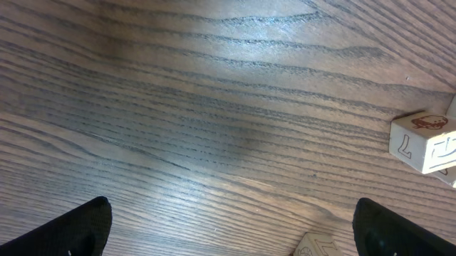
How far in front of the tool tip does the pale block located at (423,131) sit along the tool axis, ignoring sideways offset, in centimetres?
The pale block located at (423,131): 6.6 centimetres.

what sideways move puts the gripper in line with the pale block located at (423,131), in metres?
I'd say 0.130 metres to the right.

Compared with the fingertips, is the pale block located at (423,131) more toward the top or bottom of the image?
The pale block located at (423,131) is closer to the top edge than the fingertips.

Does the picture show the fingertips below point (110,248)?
No.

